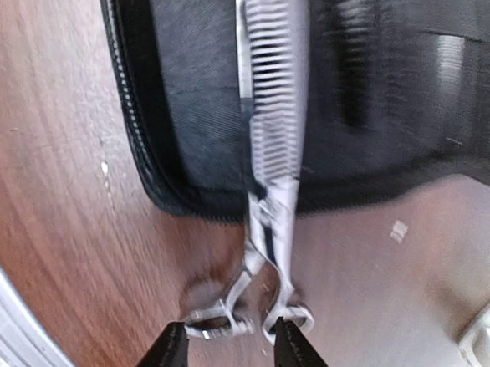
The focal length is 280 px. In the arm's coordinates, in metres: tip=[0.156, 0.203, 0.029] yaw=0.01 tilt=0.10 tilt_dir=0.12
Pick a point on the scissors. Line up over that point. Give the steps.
Scissors: at (266, 63)
Where the gripper would land: (225, 294)
Offset right in the image ≈ 0.012 m
Offset up in the image ≈ 0.088 m
Image right, in the arm's axes = (cos(yaw), sin(yaw)) = (cos(0.01), sin(0.01)) = (1.000, 0.010)
Image up, in the arm's axes = (-sin(yaw), cos(yaw)) = (-0.010, 1.000)
Move = offset right × image right + offset up × image up = 0.012 × (1.000, 0.010) + 0.088 × (-0.010, 1.000) = (0.011, 0.088) m
Target = tip + move = (0.156, 0.203) + (0.011, 0.088) = (0.167, 0.291) m
Length of the move = √(0.011² + 0.088²) = 0.089 m
Already lined up (within 0.02 m)? 0.089 ≥ 0.02, so no
